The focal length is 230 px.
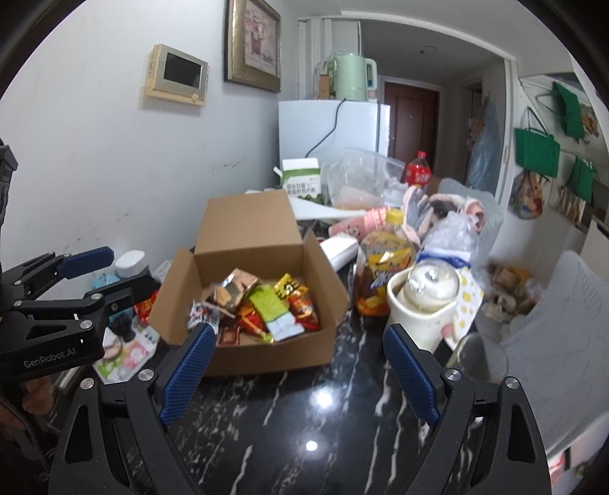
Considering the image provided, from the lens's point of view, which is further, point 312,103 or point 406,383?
point 312,103

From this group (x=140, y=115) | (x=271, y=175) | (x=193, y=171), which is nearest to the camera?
(x=140, y=115)

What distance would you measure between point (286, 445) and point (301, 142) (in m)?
1.087

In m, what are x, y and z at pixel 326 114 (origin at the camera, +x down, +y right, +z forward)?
(-0.639, 0.117, 0.887)

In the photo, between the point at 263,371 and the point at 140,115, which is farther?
the point at 140,115

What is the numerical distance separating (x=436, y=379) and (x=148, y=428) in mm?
98

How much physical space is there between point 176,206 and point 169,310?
0.390m

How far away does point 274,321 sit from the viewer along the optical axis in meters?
0.378

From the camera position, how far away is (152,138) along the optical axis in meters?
0.439

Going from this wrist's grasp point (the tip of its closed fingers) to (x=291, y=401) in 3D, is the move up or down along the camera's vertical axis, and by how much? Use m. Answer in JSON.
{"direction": "down", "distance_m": 0.162}

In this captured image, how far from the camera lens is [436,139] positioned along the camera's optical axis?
112.66 inches

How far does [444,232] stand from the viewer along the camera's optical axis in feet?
1.662

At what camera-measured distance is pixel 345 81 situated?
803 mm

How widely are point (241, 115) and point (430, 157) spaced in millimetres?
3447

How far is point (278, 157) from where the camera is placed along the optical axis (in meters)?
1.221

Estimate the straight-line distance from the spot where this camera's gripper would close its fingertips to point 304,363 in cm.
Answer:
23.2

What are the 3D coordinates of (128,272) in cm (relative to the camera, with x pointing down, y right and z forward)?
(2.6, -35.5, 39.4)

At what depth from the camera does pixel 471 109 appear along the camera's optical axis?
184.8 centimetres

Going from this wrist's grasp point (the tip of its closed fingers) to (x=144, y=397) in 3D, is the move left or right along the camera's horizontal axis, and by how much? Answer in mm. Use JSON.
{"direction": "left", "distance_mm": 53}

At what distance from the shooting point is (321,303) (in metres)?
0.384

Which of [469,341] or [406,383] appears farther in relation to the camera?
[469,341]

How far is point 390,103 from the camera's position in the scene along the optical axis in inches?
113.36

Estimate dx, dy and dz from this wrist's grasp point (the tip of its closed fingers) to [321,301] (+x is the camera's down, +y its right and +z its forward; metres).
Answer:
(0.032, 0.036, 0.253)

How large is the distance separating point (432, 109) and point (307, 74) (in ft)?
8.761

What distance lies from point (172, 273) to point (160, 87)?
0.452 metres

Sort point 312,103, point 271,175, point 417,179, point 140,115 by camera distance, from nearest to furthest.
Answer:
point 140,115 → point 417,179 → point 312,103 → point 271,175

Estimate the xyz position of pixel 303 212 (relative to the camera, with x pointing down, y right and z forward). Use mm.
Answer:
(-120, 10, 585)
